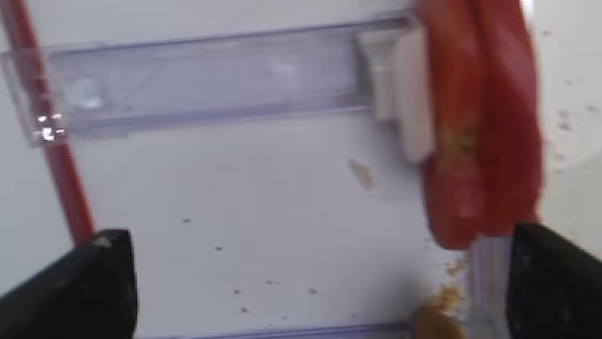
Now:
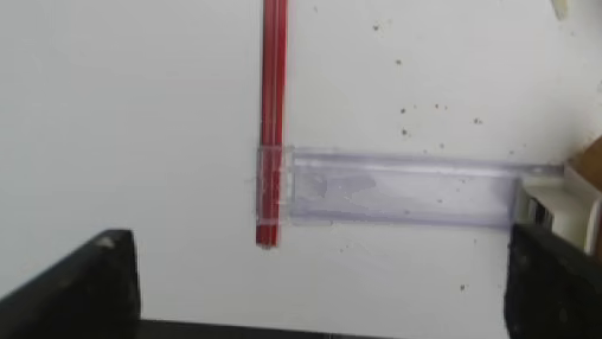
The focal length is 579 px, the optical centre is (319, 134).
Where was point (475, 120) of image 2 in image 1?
[310, 290]
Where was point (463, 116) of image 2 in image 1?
[297, 290]
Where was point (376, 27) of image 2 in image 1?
[186, 220]
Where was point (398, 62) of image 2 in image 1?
[218, 248]
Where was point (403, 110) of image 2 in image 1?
[237, 291]
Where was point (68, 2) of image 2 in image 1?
out of view
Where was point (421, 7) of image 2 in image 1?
[224, 198]
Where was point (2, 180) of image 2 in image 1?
out of view
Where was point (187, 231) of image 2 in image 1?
out of view
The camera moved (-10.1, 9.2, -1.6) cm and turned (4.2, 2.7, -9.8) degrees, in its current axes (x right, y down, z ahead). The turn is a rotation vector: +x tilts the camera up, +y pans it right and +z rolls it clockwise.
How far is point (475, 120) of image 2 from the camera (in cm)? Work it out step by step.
Match in image 1: (310, 290)
Lens distortion: small
With the camera's turn undone = (310, 290) rotated by (-4.2, -2.7, 9.8) degrees = (251, 331)
Parallax in x = 251 − 475 = -224 px
Pixels from centre = 251 − 319 = -68 px
Depth = (focal length × move right − pixels from centre × move ahead) / parallax = (579 × (-10.1) − (-68) × (-1.6)) / (-224) = (-5847.9 − 108.8) / (-224) = -5956.7 / (-224) = 26.6 cm
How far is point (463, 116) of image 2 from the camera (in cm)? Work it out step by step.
Match in image 1: (297, 290)
Lens distortion: small
With the camera's turn undone = (297, 290) rotated by (-4.2, -2.7, 9.8) degrees = (238, 328)
Parallax in x = 238 − 463 = -225 px
Pixels from centre = 238 − 319 = -81 px
Depth = (focal length × move right − pixels from centre × move ahead) / parallax = (579 × (-10.1) − (-81) × (-1.6)) / (-225) = (-5847.9 − 129.6) / (-225) = -5977.5 / (-225) = 26.6 cm
